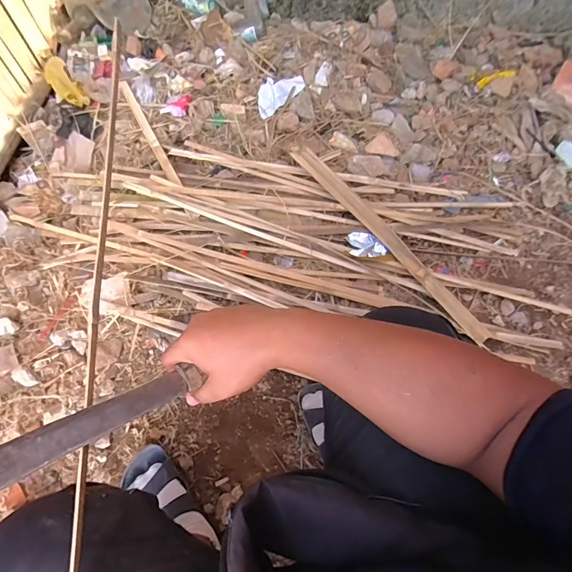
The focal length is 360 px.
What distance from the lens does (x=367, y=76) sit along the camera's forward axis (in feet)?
3.683

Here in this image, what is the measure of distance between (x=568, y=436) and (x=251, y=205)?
77.6 cm

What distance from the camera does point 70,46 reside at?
112.3 cm

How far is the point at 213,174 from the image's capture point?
3.133 feet

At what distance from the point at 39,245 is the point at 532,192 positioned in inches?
51.23

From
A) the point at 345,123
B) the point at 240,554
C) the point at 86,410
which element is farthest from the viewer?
the point at 345,123

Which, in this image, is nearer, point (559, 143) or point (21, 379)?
point (21, 379)

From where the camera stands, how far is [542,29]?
131.1 centimetres

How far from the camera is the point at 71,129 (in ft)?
3.352

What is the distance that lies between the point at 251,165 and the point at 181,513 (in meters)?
0.795

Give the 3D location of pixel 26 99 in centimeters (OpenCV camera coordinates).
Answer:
(-75.5, -54.3, 105.5)

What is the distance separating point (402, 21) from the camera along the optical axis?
121.9cm

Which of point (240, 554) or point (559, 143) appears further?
point (559, 143)

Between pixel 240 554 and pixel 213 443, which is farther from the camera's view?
pixel 213 443

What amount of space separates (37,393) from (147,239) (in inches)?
15.47

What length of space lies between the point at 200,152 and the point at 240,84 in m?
0.308

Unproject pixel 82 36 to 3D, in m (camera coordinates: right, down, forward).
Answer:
(-0.638, -0.781, 1.137)

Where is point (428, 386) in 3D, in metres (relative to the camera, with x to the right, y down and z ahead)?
(0.117, 0.082, 0.297)

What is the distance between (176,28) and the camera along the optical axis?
117.7 centimetres

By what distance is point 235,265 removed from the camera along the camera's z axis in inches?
33.30

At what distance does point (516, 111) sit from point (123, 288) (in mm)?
1189

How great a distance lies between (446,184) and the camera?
100.0 centimetres

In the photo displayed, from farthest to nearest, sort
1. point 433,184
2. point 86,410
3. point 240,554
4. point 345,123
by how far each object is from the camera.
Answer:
point 345,123, point 433,184, point 86,410, point 240,554
